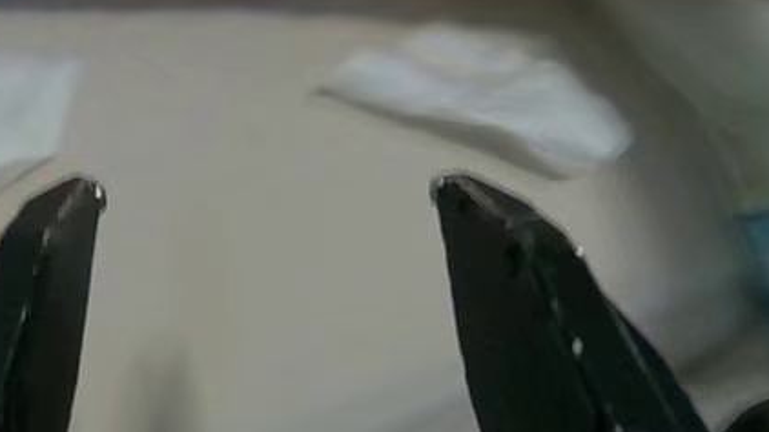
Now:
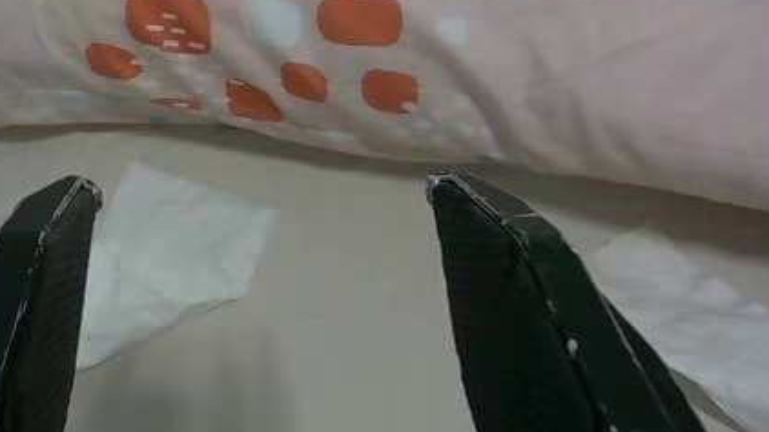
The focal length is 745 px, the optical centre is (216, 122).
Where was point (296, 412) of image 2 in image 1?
[136, 259]
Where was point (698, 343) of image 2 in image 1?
[509, 104]
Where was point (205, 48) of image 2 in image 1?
out of view
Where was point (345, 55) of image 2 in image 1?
out of view
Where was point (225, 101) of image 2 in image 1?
out of view
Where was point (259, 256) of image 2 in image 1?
[68, 111]
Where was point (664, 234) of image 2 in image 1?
[462, 19]
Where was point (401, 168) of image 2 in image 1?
out of view
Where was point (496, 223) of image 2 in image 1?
on the gripper
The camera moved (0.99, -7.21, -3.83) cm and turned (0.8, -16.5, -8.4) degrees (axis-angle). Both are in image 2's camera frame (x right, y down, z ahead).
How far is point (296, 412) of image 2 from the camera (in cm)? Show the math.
In image 1: (136, 259)
Lens distortion: small
Corrected for the turn = (136, 259) rotated by (-0.8, 16.5, 8.4) degrees = (331, 273)
Parallax in y = 273 - 412 = -139 px
Pixels from centre = 273 - 122 = 151 px
Depth = (focal length * move down - pixels from centre * move ahead) / parallax = (745 * (-7.21) - 151 * (-3.83)) / (-139) = (-5371.45 - (-578.33)) / (-139) = -4793.12 / (-139) = 34.5 cm
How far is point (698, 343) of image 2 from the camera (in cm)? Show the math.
In image 1: (509, 104)
Lens distortion: small
Corrected for the turn = (509, 104) rotated by (-0.8, 16.5, 8.4) degrees = (795, 181)
Parallax in y = 181 - 343 = -162 px
Pixels from centre = 181 - 122 = 59 px
Depth = (focal length * move down - pixels from centre * move ahead) / parallax = (745 * (-7.21) - 59 * (-3.83)) / (-162) = (-5371.45 - (-225.97)) / (-162) = -5145.48 / (-162) = 31.8 cm
